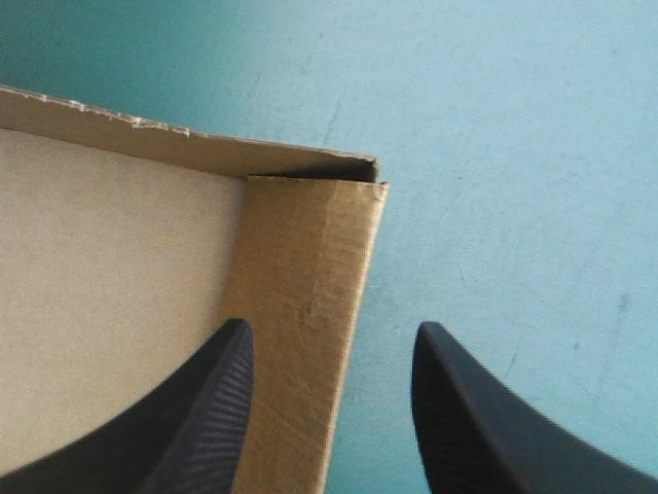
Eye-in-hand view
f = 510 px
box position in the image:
[308, 267]
